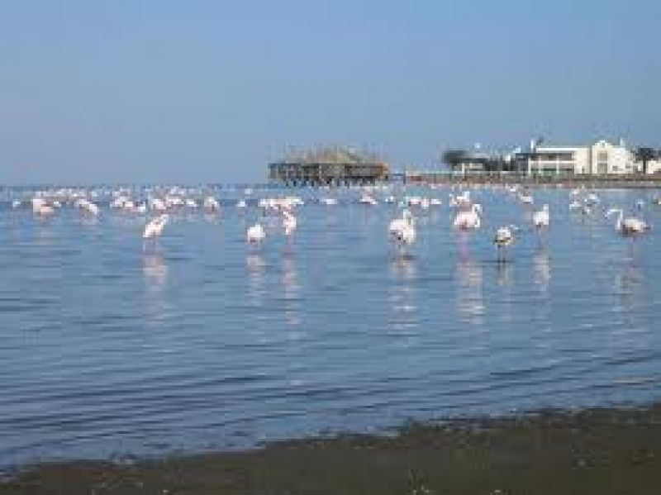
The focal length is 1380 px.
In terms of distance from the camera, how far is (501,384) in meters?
14.4

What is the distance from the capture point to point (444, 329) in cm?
1958

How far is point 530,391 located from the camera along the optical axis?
13.9 m

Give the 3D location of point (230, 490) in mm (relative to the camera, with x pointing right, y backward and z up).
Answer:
(-679, -9359, -1642)

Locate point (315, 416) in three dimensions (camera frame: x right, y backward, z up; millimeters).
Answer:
(-138, -12516, -1523)

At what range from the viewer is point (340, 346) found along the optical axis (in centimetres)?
1775

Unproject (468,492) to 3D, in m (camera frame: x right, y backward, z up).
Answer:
(0.92, -9.24, -1.64)

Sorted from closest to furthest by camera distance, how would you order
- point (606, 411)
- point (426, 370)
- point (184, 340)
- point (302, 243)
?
point (606, 411)
point (426, 370)
point (184, 340)
point (302, 243)

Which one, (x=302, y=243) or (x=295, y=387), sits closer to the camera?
(x=295, y=387)

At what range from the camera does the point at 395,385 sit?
14297mm

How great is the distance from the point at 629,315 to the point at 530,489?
12.8 m

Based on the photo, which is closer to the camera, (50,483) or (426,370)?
(50,483)

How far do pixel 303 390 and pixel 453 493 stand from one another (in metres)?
4.92

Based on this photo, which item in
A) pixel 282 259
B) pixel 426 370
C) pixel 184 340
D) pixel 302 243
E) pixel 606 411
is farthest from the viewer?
pixel 302 243

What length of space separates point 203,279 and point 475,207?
146ft

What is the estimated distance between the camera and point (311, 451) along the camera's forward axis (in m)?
10.6

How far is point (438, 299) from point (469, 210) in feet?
146

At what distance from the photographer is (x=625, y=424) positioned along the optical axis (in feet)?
37.9

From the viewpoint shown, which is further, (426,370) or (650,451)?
(426,370)

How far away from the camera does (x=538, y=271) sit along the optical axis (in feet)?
104

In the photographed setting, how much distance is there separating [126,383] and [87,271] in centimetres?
1886

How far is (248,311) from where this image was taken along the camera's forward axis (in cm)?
2273

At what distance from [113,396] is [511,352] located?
17.9ft
